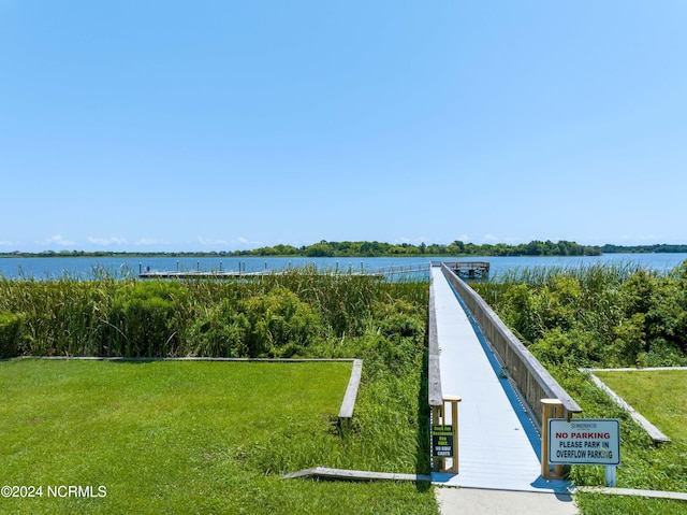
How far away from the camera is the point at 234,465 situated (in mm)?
3975

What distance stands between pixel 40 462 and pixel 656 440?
6.55m

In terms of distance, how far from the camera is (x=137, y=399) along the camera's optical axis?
5828mm

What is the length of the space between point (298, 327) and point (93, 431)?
4.68 m

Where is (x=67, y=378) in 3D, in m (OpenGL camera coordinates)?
(-4.69, -2.06, -6.80)

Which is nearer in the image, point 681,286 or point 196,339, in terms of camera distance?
point 196,339

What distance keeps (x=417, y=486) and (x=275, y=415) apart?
2.26m

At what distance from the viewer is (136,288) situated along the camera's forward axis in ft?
27.8

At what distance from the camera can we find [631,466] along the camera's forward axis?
3990 millimetres

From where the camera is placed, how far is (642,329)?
383 inches

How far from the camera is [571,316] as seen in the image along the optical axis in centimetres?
1037

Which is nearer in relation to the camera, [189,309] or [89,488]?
[89,488]

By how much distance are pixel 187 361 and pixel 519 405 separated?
6034 mm

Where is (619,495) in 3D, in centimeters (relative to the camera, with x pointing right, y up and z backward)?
(227, -195, -329)

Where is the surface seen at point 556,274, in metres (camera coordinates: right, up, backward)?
(7.76, -0.63, -14.59)

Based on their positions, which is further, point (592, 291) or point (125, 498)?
point (592, 291)

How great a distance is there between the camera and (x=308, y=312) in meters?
9.59

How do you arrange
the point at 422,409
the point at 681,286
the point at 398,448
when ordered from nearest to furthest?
the point at 398,448, the point at 422,409, the point at 681,286

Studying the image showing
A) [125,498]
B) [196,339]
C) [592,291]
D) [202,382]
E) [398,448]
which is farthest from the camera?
[592,291]

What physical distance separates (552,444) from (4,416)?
6.42m

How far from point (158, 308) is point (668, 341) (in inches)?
456

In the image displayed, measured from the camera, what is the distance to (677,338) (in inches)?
369

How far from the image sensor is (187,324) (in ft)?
29.2
